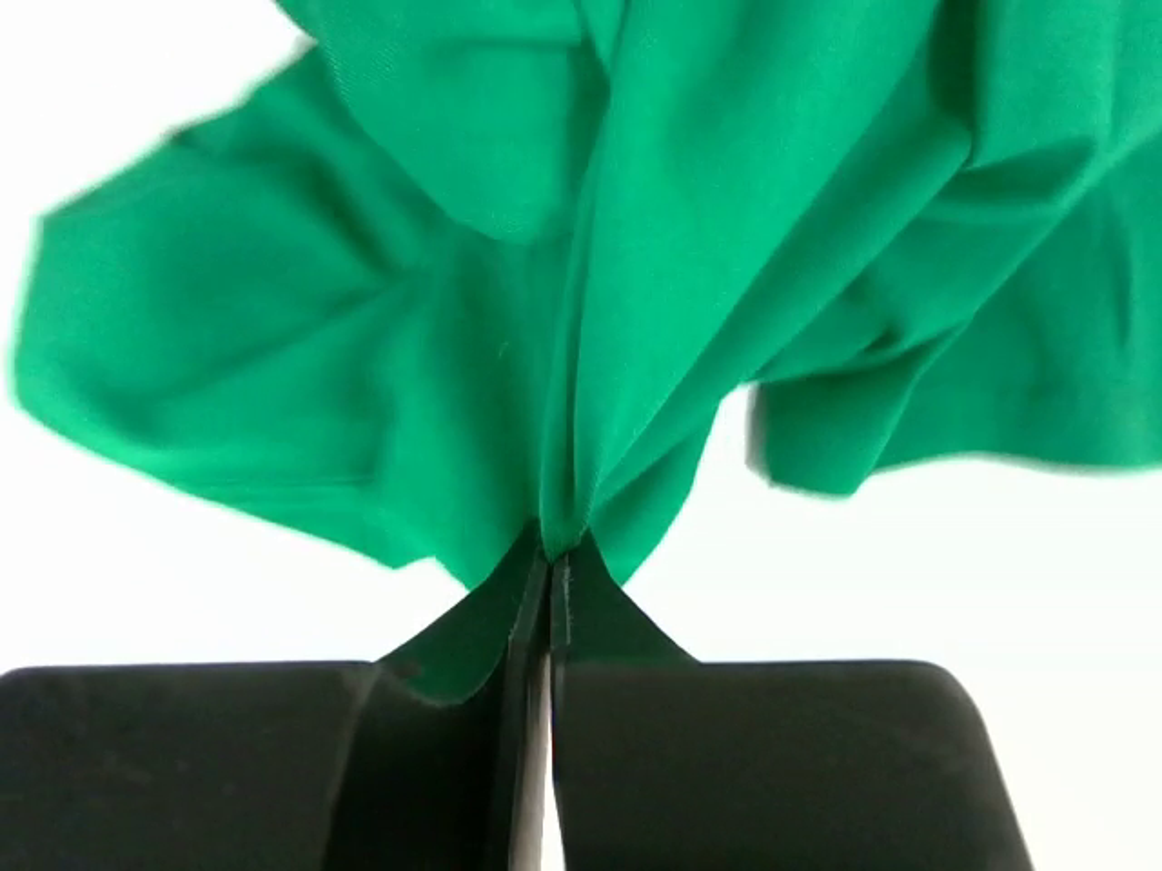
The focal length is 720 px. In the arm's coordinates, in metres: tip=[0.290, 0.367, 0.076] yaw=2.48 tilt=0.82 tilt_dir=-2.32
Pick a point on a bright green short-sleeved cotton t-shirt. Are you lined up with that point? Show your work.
Bright green short-sleeved cotton t-shirt: pixel (438, 298)
Going straight down, the gripper lands at: (548, 499)
Offset right in the image ≈ -0.026 m
Offset up in the image ≈ 0.052 m
Image right, in the arm's axes = (cos(yaw), sin(yaw)) = (cos(2.48), sin(2.48)) = (-0.789, 0.614)
Image up, in the arm's axes = (-sin(yaw), cos(yaw)) = (-0.614, -0.789)
Move = offset right × image right + offset up × image up = -0.026 × (-0.789, 0.614) + 0.052 × (-0.614, -0.789) = (-0.011, -0.057) m
New position = tip + move = (0.290, 0.367) + (-0.011, -0.057) = (0.279, 0.310) m
Distance to move = √((-0.011)² + (-0.057)²) = 0.058 m
Lined up (within 0.02 m)? 0.058 ≥ 0.02, so no
